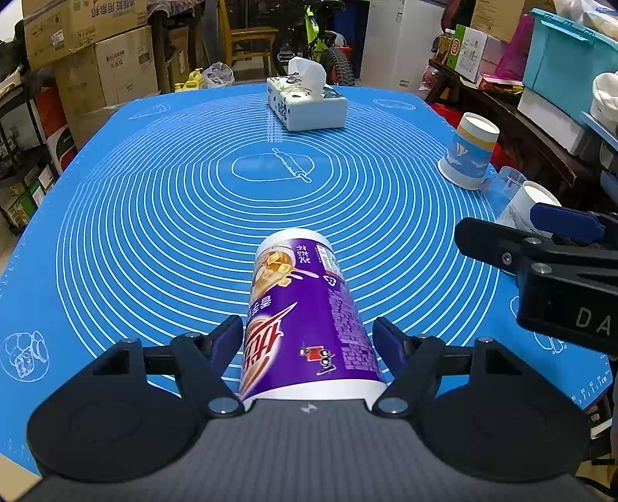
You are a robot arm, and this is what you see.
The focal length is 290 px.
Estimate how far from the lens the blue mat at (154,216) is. 25.8 centimetres
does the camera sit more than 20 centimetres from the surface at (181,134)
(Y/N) Y
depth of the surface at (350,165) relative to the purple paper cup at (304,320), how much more 22.1 centimetres
